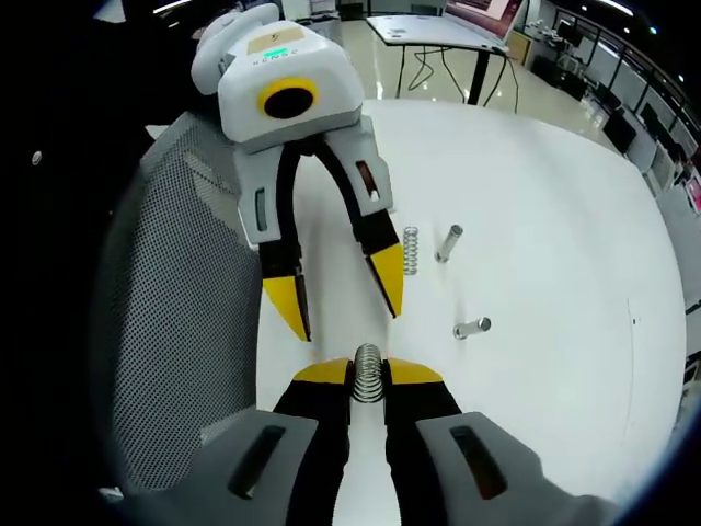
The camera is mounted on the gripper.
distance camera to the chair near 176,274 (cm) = 17.5
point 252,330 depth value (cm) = 25.1
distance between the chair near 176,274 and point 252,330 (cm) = 11.5
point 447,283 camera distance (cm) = 23.3
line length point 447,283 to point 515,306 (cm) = 8.8
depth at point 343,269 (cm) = 24.8
